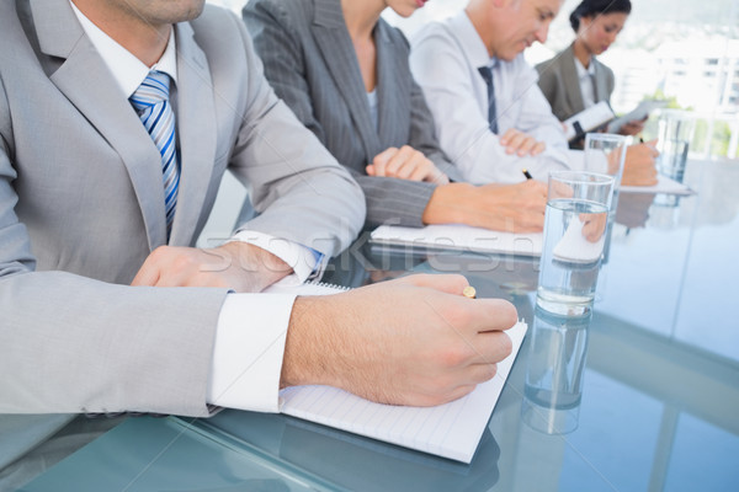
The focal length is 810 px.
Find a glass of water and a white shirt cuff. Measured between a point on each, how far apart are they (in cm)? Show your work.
Glass of water: at (573, 240), depth ≈ 69.3 cm
White shirt cuff: at (249, 352), depth ≈ 53.4 cm
Gap across the image ≈ 26.4 cm
Depth gap = 69.3 − 53.4 = 15.9 cm
Total distance = √(gap across the image² + depth gap²) = √(26.4² + 15.9²) = 30.8 cm
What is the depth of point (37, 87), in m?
0.687
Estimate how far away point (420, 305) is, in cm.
53.3
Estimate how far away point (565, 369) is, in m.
0.600
